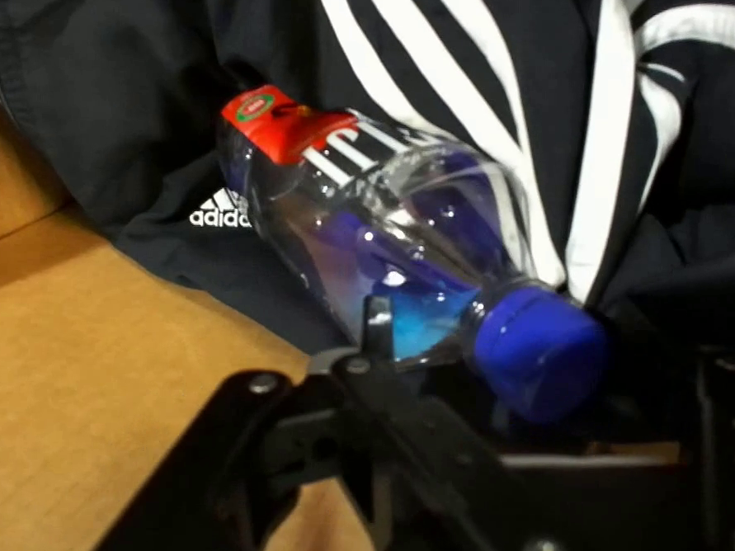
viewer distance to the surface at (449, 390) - 0.184 meters
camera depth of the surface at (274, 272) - 0.236 meters
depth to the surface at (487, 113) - 0.163 meters
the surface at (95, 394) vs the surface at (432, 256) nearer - the surface at (432, 256)
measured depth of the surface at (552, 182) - 0.159 meters
